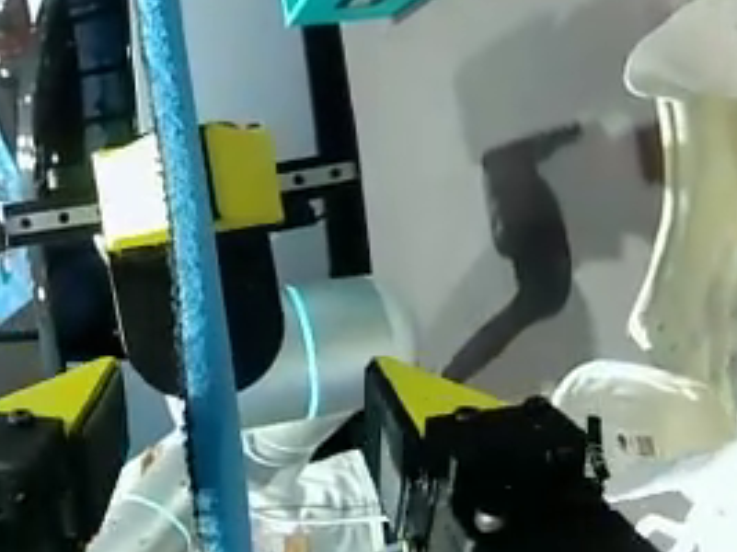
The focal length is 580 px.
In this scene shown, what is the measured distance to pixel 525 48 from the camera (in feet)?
1.453

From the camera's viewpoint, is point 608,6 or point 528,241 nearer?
point 608,6

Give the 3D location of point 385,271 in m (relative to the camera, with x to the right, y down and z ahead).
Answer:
(0.027, -0.006, 0.958)

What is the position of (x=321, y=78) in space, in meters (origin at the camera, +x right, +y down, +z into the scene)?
(-0.207, -0.920, 2.621)

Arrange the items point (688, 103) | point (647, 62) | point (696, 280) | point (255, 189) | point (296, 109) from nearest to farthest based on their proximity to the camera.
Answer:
point (255, 189), point (647, 62), point (688, 103), point (696, 280), point (296, 109)

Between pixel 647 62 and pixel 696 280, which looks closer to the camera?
pixel 647 62

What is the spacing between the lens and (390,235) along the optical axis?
0.898 m

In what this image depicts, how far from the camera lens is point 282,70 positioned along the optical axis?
2543 millimetres

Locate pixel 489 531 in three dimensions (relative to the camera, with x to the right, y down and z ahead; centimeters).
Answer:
(1.9, 3.8, 8.1)

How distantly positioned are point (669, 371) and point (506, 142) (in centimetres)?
33.4

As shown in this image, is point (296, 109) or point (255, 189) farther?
point (296, 109)

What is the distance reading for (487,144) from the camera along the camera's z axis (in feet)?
1.803

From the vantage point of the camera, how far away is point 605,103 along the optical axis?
0.368 metres

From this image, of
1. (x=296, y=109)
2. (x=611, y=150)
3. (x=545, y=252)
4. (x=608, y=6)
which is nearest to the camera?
(x=608, y=6)

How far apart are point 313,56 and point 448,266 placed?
85.27 inches

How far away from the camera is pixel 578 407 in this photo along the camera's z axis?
21.1cm

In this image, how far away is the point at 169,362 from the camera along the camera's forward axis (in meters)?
0.223

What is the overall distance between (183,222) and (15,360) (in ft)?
23.480

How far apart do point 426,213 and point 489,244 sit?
0.558 ft

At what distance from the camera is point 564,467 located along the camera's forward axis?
0.084 meters

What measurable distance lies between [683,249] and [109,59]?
9.012ft

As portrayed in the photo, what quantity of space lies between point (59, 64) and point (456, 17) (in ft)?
7.919

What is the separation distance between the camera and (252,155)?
139 millimetres
